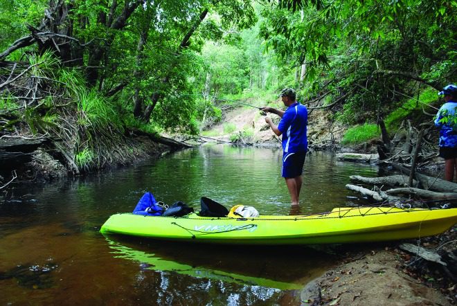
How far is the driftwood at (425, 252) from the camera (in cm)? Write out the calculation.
Edge pixels: (399, 245), (446, 263)
Physical size ≈ 40.1 cm
Size in pixels = √((446 - 399)² + (263 - 245)²) = 50 px
Focal length ≈ 290 px
Depth = focal length · physical size / size in pixels = 290 · 40.1 / 50 = 232.6 cm
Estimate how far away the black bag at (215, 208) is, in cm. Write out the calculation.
Edge pixels: (199, 212), (228, 212)
Physical size ≈ 39.1 cm
Size in pixels = 228 - 199 = 29 px
Depth = focal length · physical size / size in pixels = 290 · 39.1 / 29 = 391.0 cm
